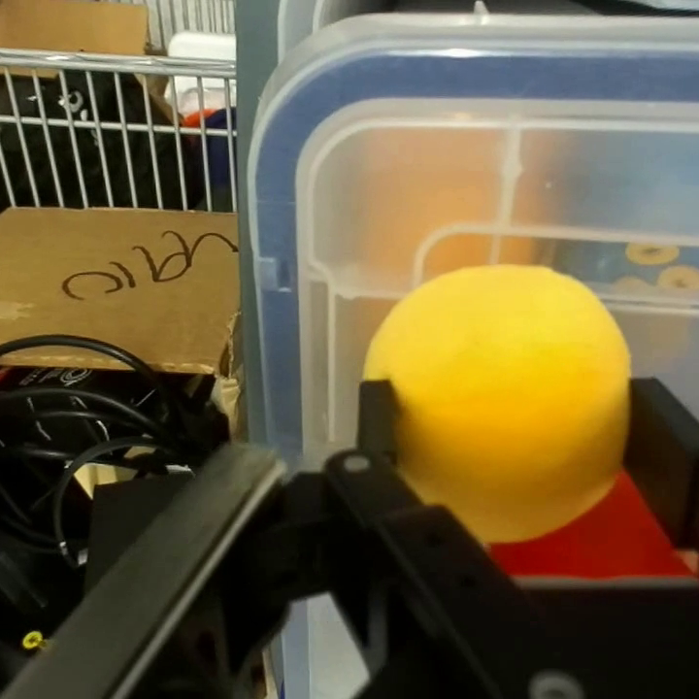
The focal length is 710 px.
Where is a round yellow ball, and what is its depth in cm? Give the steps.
Location: (495, 348)
Edges: (461, 270), (558, 526)
Size in pixels = sqrt((558 - 461)^2 + (526 - 270)^2) = 274 px
Real size ≈ 6.4 cm
Depth = focal length * real size / size in pixels = 710 * 6.4 / 274 = 16.6 cm
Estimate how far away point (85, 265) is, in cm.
48.6
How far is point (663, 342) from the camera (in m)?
0.204
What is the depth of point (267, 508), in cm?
11.1
